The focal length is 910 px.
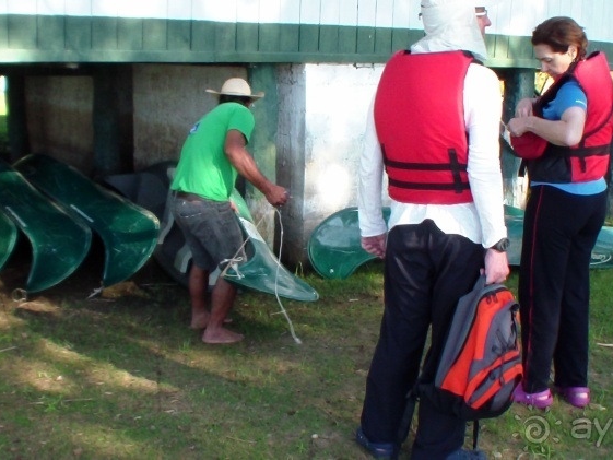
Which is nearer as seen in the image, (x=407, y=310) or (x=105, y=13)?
(x=407, y=310)

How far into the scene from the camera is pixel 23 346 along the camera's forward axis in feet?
17.8

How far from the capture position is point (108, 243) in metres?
6.51

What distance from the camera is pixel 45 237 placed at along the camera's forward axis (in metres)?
6.47

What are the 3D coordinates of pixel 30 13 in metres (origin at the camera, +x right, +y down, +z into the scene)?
(-1.71, -1.34, 5.64)

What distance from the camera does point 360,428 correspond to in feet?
14.0

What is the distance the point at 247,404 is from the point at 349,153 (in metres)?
3.20

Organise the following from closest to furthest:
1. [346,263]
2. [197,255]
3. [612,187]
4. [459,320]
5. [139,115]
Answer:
1. [459,320]
2. [197,255]
3. [346,263]
4. [139,115]
5. [612,187]

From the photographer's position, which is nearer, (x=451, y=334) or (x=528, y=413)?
(x=451, y=334)

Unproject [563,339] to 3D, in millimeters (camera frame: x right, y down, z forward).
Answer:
(1316, 560, 4692)

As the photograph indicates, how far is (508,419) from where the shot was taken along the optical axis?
4552 millimetres

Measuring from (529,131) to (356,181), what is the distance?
10.6 ft

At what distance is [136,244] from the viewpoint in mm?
6435

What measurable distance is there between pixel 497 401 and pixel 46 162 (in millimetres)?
5590

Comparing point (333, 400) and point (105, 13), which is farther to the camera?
point (105, 13)

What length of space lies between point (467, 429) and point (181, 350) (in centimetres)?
182

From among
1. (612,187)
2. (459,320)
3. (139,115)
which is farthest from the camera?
(612,187)

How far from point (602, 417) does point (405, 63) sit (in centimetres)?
219

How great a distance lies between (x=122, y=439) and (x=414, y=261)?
163 centimetres

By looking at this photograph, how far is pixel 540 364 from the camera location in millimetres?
4608

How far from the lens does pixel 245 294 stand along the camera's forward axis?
258 inches

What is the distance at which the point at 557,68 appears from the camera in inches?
171

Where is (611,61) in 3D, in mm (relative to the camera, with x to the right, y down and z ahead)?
(3273, -1807, 9835)
